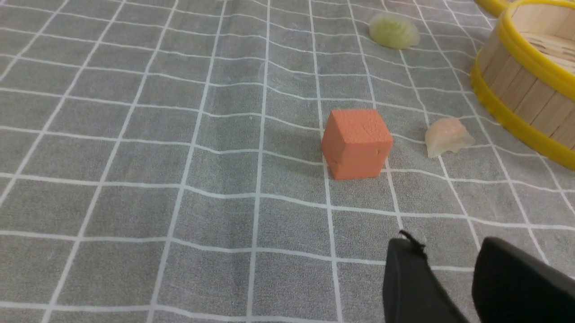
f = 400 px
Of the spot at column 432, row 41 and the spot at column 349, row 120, the spot at column 349, row 120 is higher.
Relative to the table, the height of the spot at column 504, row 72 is 3 centimetres.
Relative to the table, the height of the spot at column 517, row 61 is 5 centimetres.
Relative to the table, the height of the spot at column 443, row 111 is 0 centimetres.
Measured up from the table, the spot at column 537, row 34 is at 3 centimetres.
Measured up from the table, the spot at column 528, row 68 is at 5 centimetres.
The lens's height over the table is 20 centimetres.
